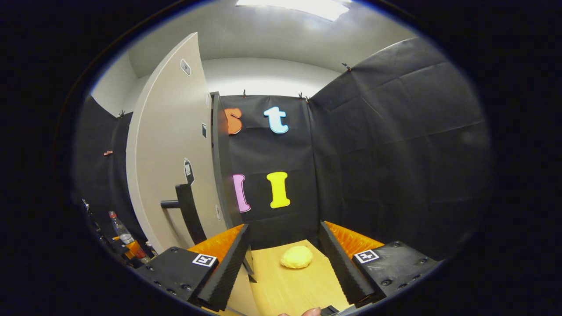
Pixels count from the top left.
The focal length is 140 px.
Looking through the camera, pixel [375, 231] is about 22.2 inches away.
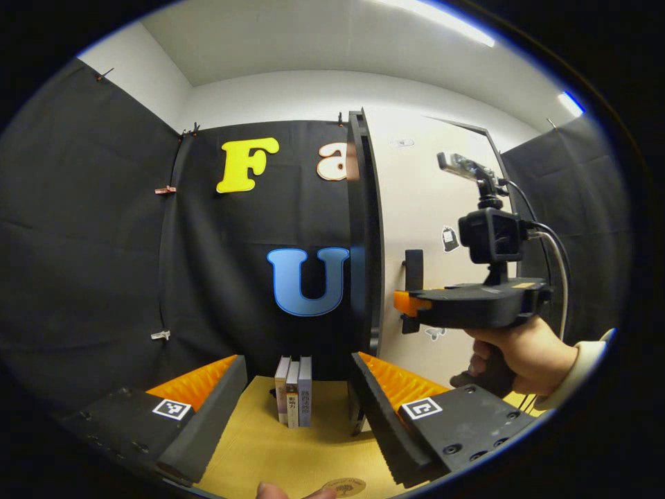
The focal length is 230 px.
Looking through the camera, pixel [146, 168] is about 24.4 inches away.
